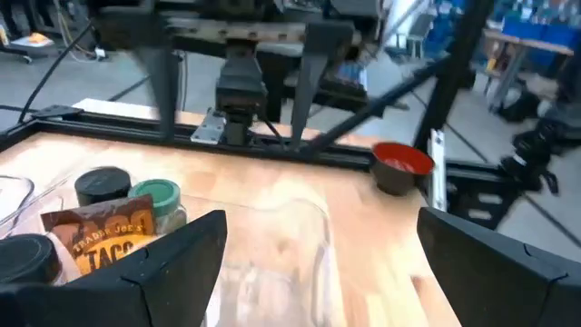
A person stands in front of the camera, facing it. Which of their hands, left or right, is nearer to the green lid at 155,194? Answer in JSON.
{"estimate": "right"}
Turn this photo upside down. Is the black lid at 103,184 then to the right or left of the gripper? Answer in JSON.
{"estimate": "right"}
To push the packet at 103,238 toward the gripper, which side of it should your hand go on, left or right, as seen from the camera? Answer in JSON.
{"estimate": "left"}
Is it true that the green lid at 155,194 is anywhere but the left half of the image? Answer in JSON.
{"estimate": "no"}
